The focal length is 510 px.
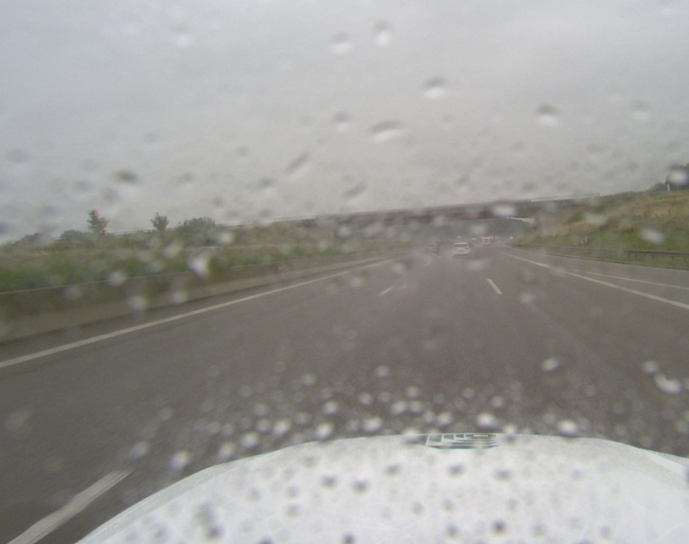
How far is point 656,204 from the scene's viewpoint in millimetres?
69536

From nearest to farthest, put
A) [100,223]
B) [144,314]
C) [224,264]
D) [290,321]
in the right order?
[290,321] < [144,314] < [224,264] < [100,223]

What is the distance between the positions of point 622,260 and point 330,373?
3268 cm

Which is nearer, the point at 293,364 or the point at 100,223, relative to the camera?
the point at 293,364

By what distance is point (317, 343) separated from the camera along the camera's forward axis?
8155mm

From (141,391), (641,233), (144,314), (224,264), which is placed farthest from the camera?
(641,233)

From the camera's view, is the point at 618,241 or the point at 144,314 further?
the point at 618,241

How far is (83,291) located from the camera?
1130 centimetres

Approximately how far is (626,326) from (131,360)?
763cm

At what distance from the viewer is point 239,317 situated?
11483 millimetres

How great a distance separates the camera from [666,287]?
1470cm

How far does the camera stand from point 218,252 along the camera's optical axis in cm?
1932

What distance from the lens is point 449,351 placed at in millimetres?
7064

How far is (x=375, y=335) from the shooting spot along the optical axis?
8.43 m

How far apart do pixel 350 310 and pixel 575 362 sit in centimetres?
659

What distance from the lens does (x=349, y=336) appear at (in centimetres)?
875

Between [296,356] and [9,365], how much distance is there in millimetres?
3599

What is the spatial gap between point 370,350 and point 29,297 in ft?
20.5

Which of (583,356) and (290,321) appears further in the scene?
(290,321)

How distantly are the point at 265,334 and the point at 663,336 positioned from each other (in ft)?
21.2

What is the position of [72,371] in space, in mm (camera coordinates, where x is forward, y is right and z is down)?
(7221, -3201, 1173)

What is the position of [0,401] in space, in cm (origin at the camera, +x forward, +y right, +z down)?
(593, -325, 122)

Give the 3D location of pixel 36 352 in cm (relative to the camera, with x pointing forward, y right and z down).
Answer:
(885, -442, 113)
